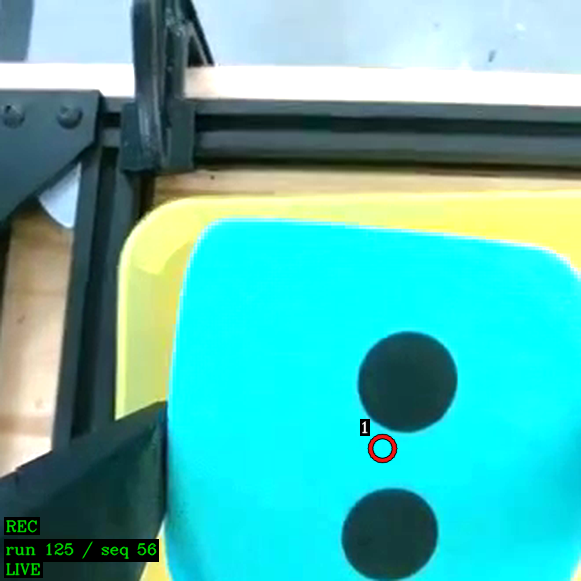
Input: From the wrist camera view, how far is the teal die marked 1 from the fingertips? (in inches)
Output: 0.5 in.
